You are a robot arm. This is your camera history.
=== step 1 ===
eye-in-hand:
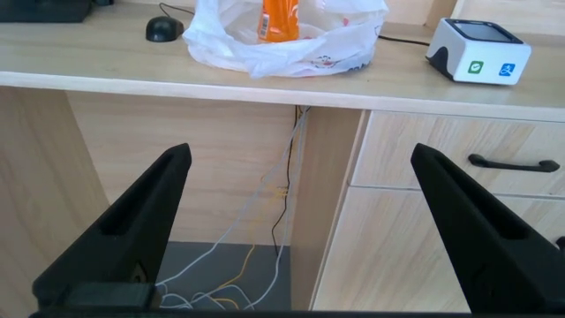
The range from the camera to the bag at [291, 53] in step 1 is 33.4 cm.
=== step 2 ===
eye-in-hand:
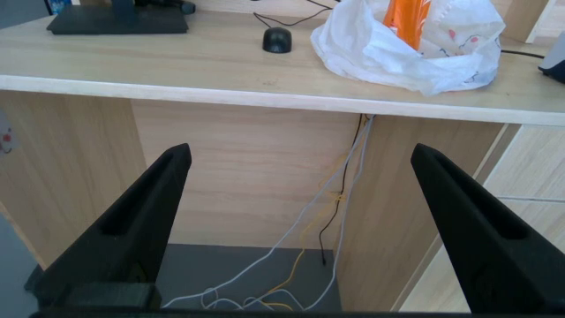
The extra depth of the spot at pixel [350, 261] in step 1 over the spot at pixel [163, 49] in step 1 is 11.3 cm.
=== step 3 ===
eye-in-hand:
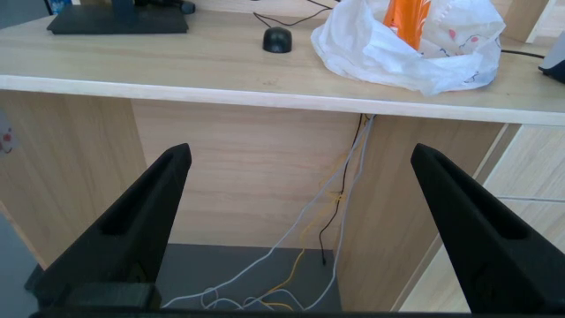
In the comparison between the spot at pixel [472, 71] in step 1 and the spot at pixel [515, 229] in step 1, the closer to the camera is the spot at pixel [515, 229] in step 1.
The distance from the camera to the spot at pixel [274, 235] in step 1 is 122.0 cm.
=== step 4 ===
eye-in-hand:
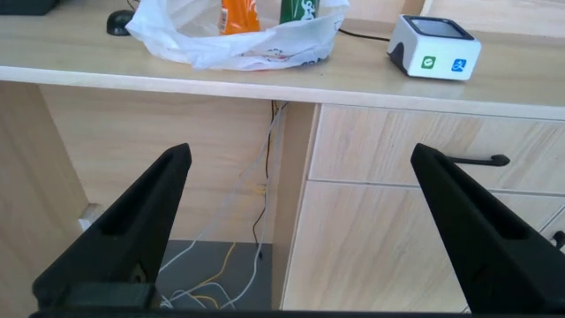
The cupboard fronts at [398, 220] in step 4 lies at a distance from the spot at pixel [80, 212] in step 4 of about 110.7 cm.
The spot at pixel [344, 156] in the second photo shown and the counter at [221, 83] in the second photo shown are 66.0 cm apart.
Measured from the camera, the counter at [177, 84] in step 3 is 37.6 cm away.
